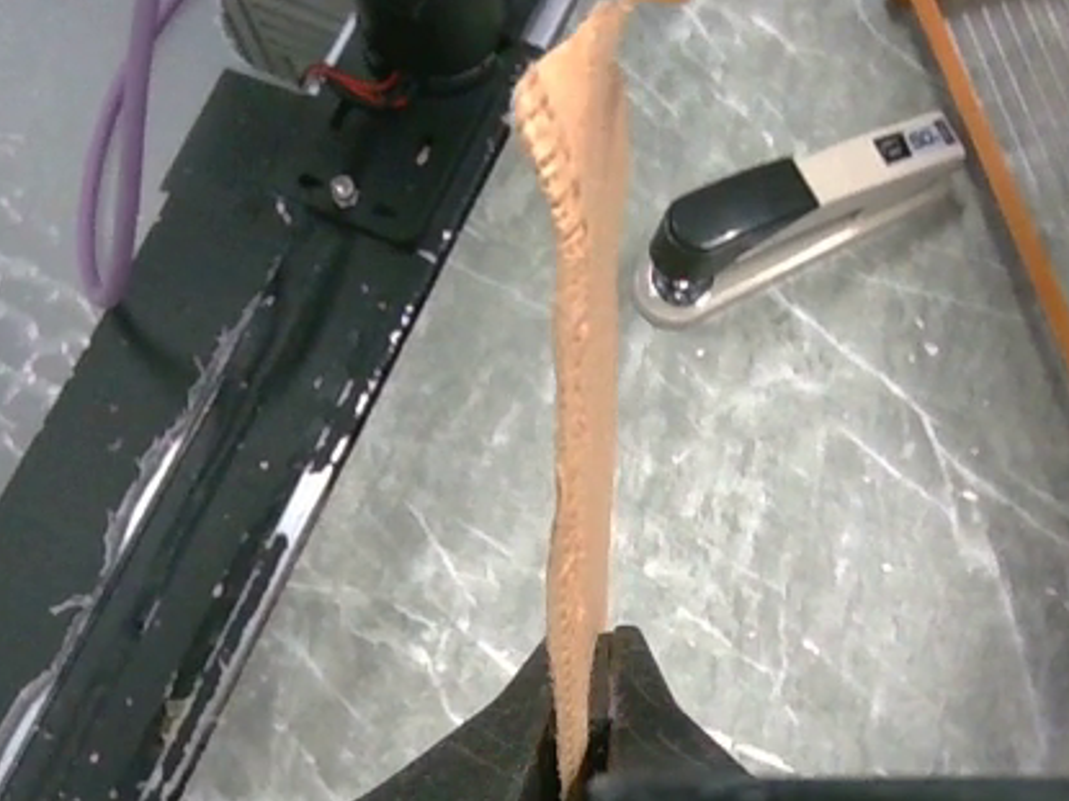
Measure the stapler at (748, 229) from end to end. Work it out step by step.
True span ≈ 15.1 cm
Opposite edges: (634, 287), (952, 128)
Span in the image = √((952 − 634)² + (287 − 128)²) = 356 px
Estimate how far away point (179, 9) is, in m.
0.456
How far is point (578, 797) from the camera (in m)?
0.088
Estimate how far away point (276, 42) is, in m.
0.456
